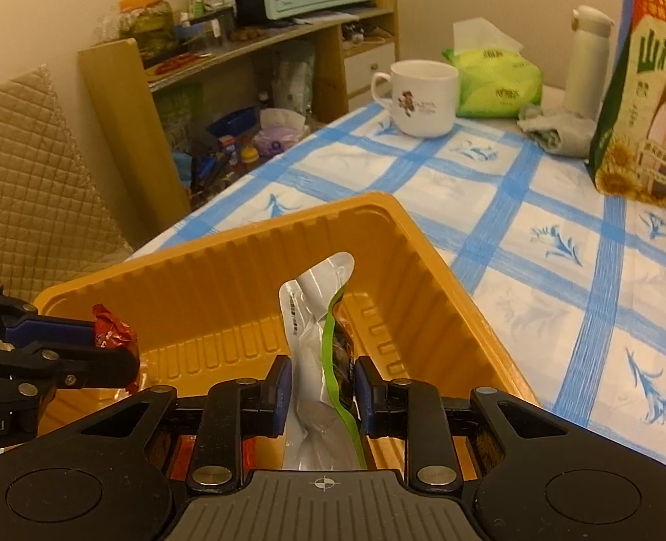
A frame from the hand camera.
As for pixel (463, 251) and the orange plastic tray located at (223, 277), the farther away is pixel (463, 251).
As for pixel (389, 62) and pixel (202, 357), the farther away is pixel (389, 62).
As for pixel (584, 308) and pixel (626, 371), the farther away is pixel (584, 308).
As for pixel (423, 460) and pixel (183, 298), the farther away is pixel (183, 298).
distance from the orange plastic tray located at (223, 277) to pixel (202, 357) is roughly 5.9cm
